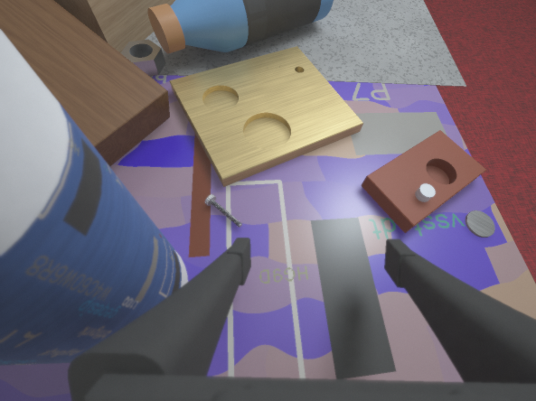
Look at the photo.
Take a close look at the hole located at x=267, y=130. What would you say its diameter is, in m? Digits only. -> 0.033
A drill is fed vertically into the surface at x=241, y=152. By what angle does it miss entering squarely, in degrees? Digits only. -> 0
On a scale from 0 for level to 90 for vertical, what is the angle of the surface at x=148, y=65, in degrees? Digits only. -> 88
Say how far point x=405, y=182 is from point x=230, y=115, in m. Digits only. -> 0.129
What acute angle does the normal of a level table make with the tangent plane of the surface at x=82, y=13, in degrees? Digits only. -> 0
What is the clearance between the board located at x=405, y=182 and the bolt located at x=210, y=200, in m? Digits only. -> 0.085
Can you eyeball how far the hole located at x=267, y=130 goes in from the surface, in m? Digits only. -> 0.005
